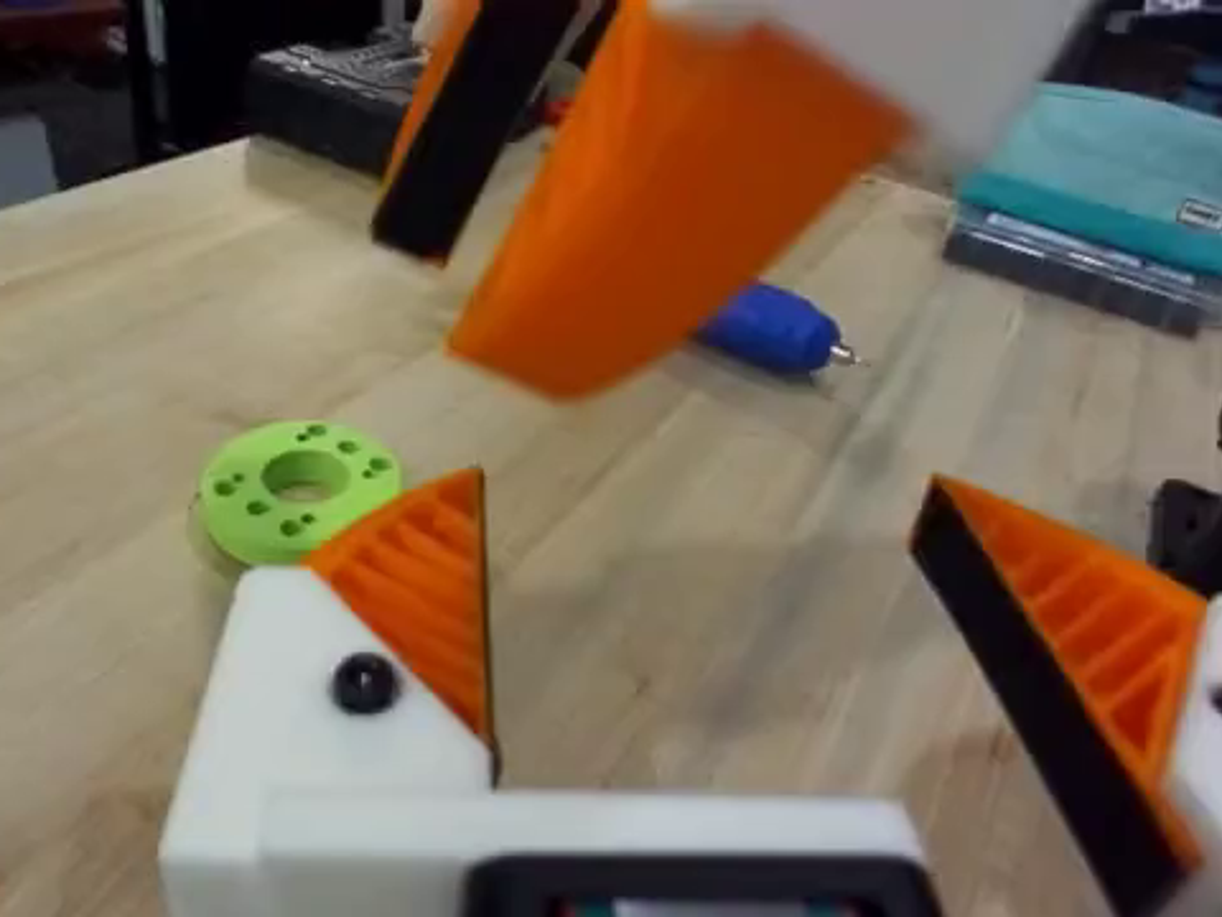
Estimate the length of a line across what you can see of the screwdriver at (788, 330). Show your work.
Actual size ≈ 4.5 cm
Opposite edges: (772, 370), (801, 299)
Apparent size = √((801 − 772)² + (370 − 299)²) = 77 px
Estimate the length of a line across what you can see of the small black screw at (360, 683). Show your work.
Actual size ≈ 1.1 cm
Opposite edges: (332, 683), (398, 683)
Apparent size = 398 − 332 = 66 px
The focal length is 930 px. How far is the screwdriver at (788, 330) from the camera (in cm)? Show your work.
Distance = focal length × actual size ÷ apparent size = 930 × 4.5 ÷ 77 = 54.4 cm
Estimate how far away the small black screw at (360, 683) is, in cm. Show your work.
Distance = focal length × actual size ÷ apparent size = 930 × 1.1 ÷ 66 = 15.5 cm
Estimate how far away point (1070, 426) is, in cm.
56.9
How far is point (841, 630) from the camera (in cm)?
40.5
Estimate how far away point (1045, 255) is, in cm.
71.2
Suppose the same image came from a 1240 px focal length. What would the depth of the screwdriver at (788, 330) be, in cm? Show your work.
Distance = focal length × actual size ÷ apparent size = 1240 × 4.5 ÷ 77 = 72.5 cm
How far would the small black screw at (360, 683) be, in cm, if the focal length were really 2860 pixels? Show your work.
Distance = focal length × actual size ÷ apparent size = 2860 × 1.1 ÷ 66 = 47.7 cm
